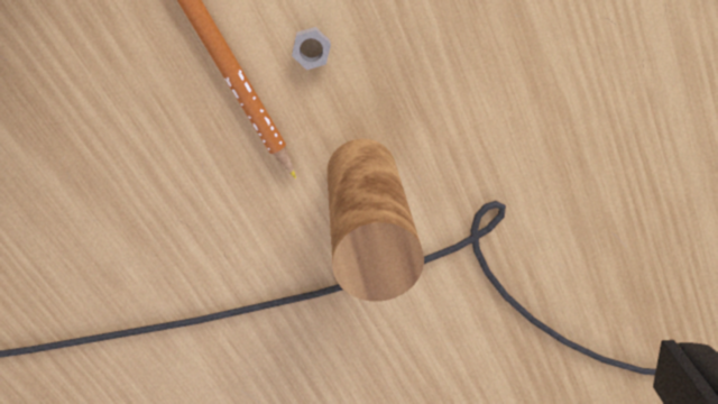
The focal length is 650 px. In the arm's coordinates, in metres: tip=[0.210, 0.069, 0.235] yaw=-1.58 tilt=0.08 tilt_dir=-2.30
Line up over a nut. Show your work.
Nut: at (311, 61)
Where the gripper would land: (302, 61)
Offset right in the picture ≈ 0.003 m
Offset up in the picture ≈ -0.001 m
Picture right, in the arm's axes = (cos(yaw), sin(yaw)) = (cos(-1.58), sin(-1.58)) = (-0.009, -1.000)
Picture up, in the arm's axes = (-sin(yaw), cos(yaw)) = (1.000, -0.009)
Move = offset right * picture right + offset up * picture up = 0.003 * (-0.009, -1.000) + (-0.001) * (1.000, -0.009) = (-0.001, -0.003) m
Target = tip + move = (0.210, 0.069) + (-0.001, -0.003) = (0.209, 0.066) m
Distance to move = sqrt((-0.001)^2 + (-0.003)^2) = 0.003 m
Lined up already (within 0.02 m)? 0.003 < 0.02, so yes
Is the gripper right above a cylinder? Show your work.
Cylinder: at (370, 223)
Where the gripper would land: (302, 61)
Offset right in the picture ≈ 0.018 m
Offset up in the picture ≈ -0.034 m
Picture right, in the arm's axes = (cos(yaw), sin(yaw)) = (cos(-1.58), sin(-1.58)) = (-0.009, -1.000)
Picture up, in the arm's axes = (-sin(yaw), cos(yaw)) = (1.000, -0.009)
Move = offset right * picture right + offset up * picture up = 0.018 * (-0.009, -1.000) + (-0.034) * (1.000, -0.009) = (-0.034, -0.018) m
Target = tip + move = (0.210, 0.069) + (-0.034, -0.018) = (0.176, 0.051) m
Distance to move = sqrt((-0.034)^2 + (-0.018)^2) = 0.038 m
Lined up (within 0.02 m)? 0.038 >= 0.02, so no
